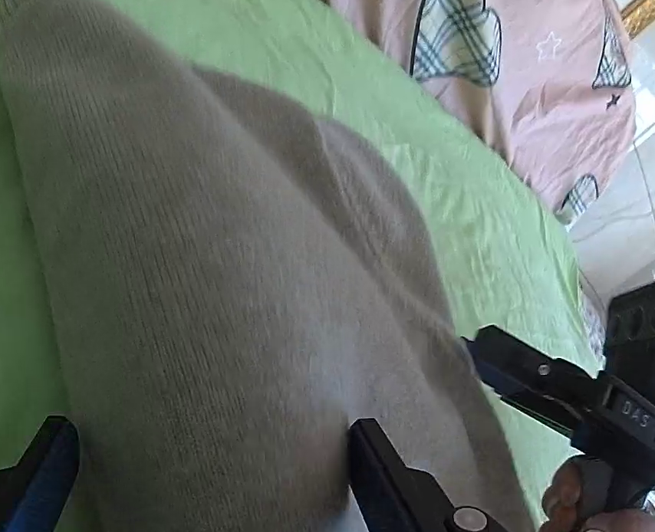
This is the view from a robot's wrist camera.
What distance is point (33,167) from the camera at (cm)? Looks like 13.4 cm.
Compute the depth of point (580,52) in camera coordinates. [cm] About 68.5 cm from the camera.
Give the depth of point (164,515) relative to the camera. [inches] That's 3.7 in.
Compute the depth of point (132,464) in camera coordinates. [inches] Roughly 3.9 in.
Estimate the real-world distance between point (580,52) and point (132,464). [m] Best guess: 0.882 m.
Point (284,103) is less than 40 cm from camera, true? Yes.
